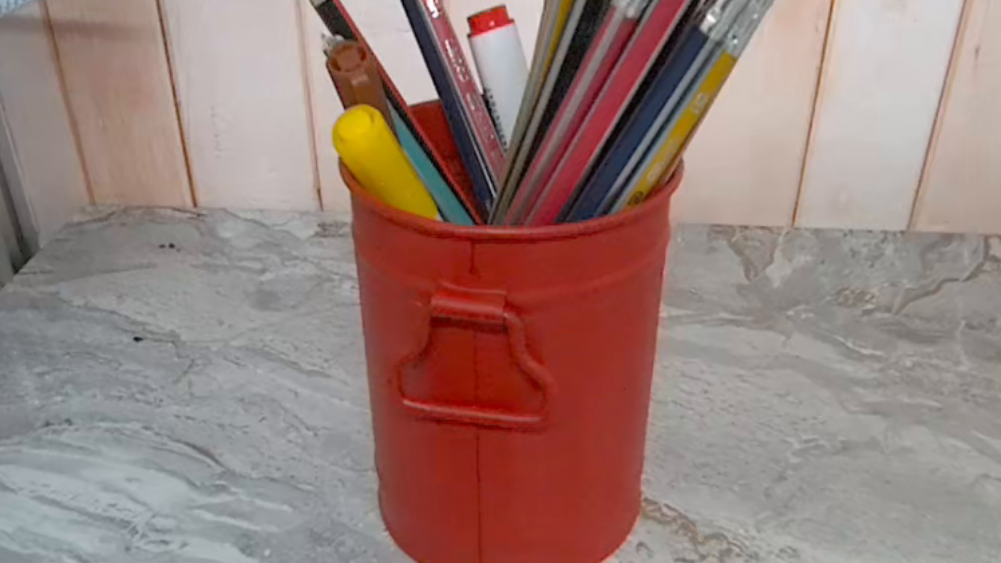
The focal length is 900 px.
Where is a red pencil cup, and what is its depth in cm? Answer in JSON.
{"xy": [513, 318], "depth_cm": 22.0}
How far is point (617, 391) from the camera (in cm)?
24.9
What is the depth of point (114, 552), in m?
0.284
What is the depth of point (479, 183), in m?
0.236
